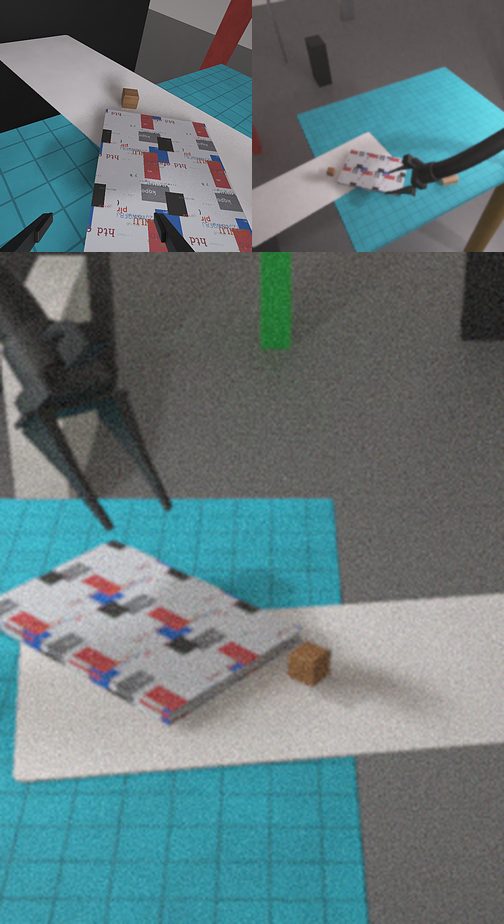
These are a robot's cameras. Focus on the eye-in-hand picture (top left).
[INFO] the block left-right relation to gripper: right
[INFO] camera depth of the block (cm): 31.0
